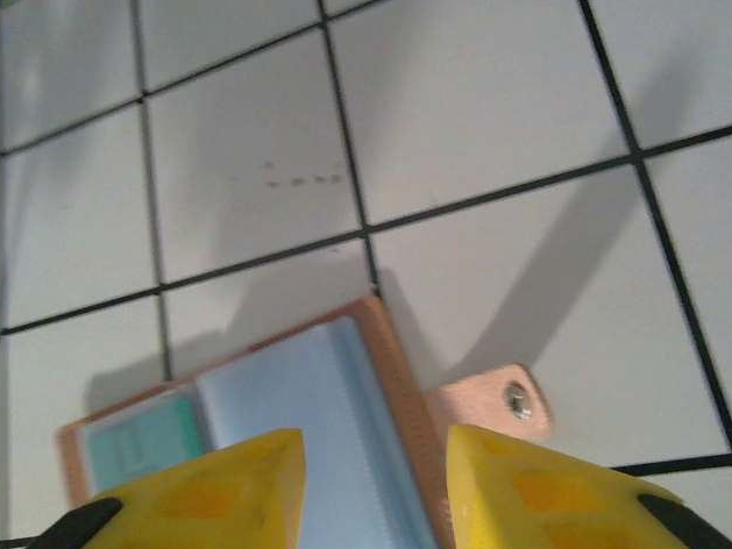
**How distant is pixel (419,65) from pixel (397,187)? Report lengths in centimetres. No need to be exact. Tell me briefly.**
The estimated distance from pixel (419,65) to pixel (397,187) is 5 cm.

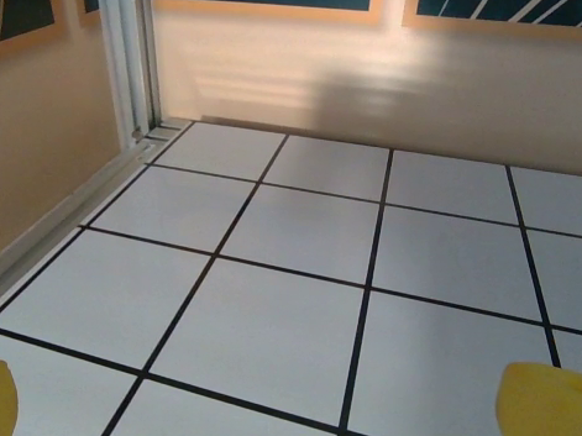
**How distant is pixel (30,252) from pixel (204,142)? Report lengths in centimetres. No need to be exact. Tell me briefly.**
The estimated distance from pixel (30,252) to pixel (204,142) is 19 cm.

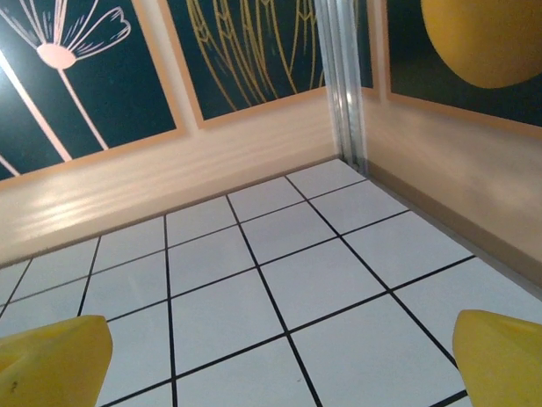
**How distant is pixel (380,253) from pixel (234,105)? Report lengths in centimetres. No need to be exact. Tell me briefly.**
The estimated distance from pixel (380,253) to pixel (234,105) is 33 cm.

